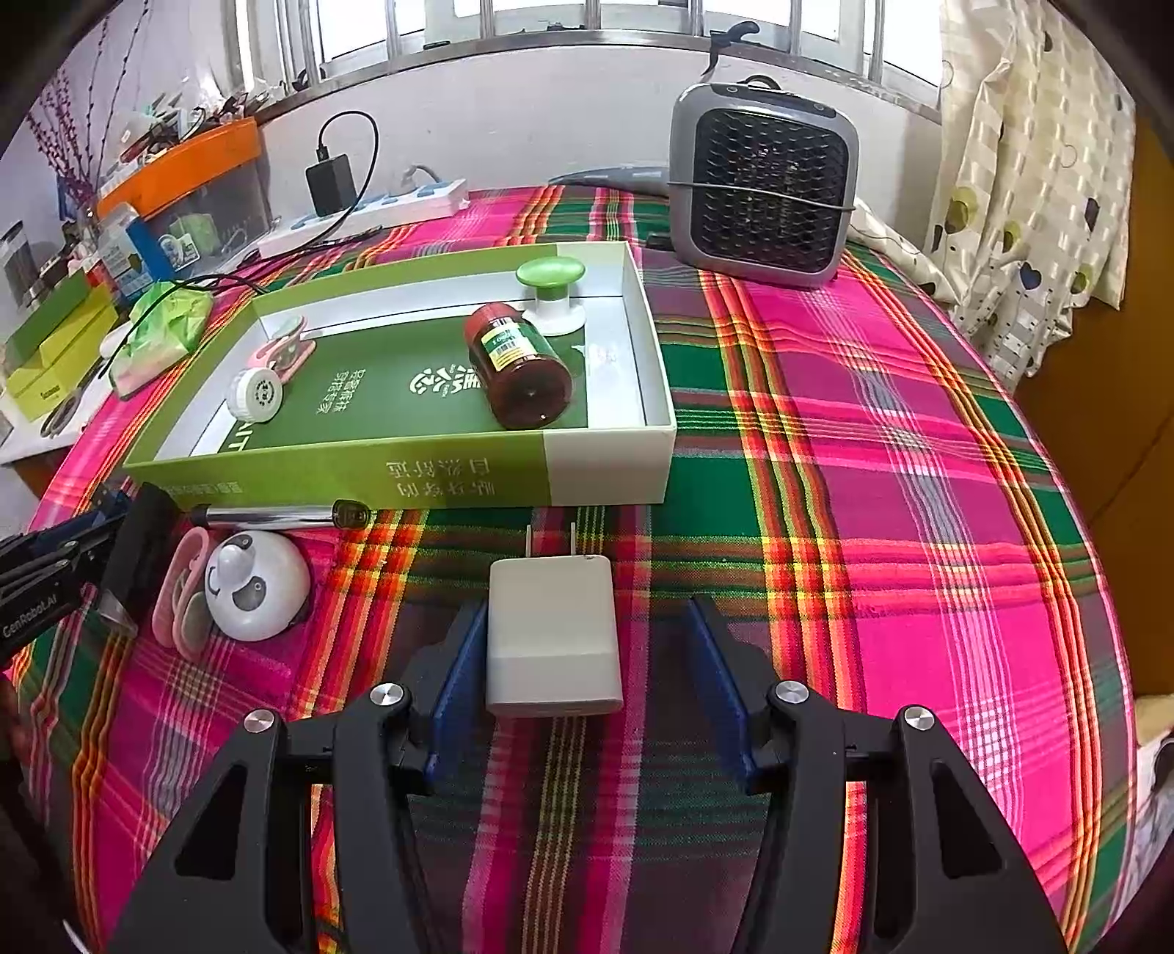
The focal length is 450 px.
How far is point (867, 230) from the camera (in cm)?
33.0
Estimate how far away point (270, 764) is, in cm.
5.2
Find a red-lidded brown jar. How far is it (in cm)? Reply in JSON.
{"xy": [523, 376], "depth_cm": 15.1}
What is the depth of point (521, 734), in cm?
10.5
